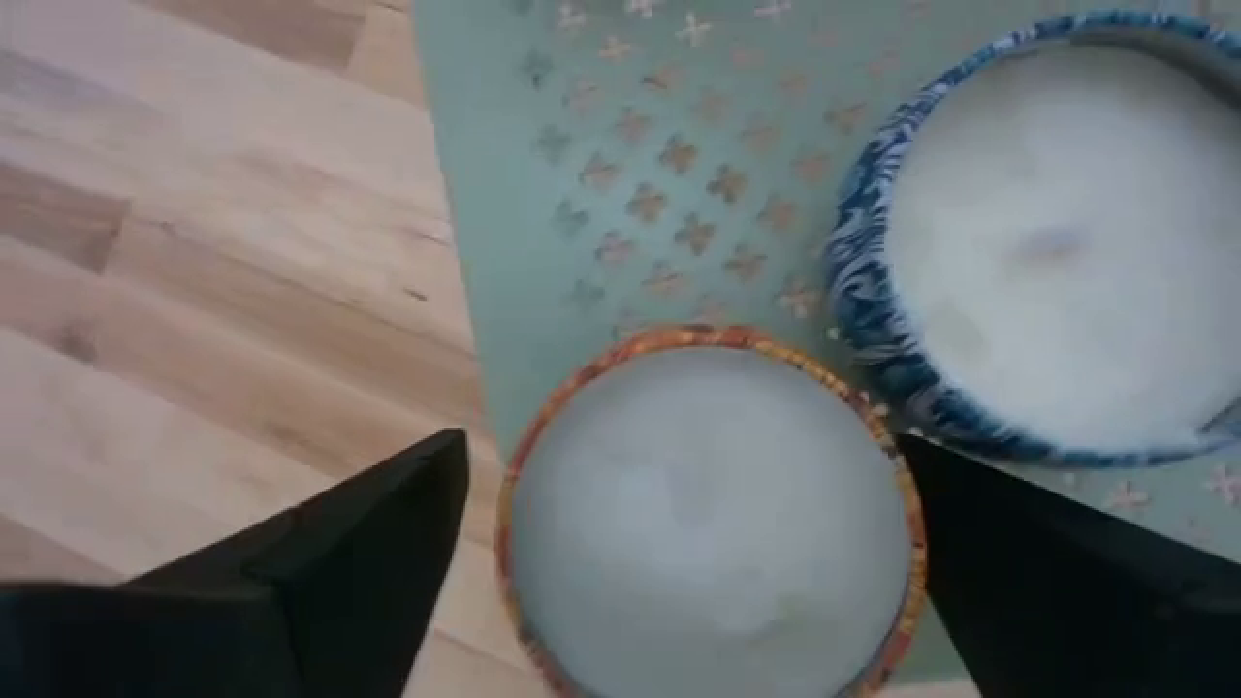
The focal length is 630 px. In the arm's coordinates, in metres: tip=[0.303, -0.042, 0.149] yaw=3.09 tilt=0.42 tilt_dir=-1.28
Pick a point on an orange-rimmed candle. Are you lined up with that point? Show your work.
Orange-rimmed candle: pixel (708, 514)
Going straight down, the gripper lands at: (682, 459)
Offset right in the picture ~ 0.004 m
Offset up in the picture ~ -0.009 m
Picture right, in the arm's axes = (cos(yaw), sin(yaw)) = (cos(3.09), sin(3.09)) = (-0.999, 0.052)
Picture up, in the arm's axes = (-sin(yaw), cos(yaw)) = (-0.052, -0.999)
Move = offset right * picture right + offset up * picture up = 0.004 * (-0.999, 0.052) + (-0.009) * (-0.052, -0.999) = (-0.004, 0.009) m
New position = tip + move = (0.303, -0.042) + (-0.004, 0.009) = (0.299, -0.033) m
Length of the move = sqrt((-0.004)**2 + 0.009**2) = 0.010 m
Lined up (within 0.02 m)? 0.010 < 0.02, so yes
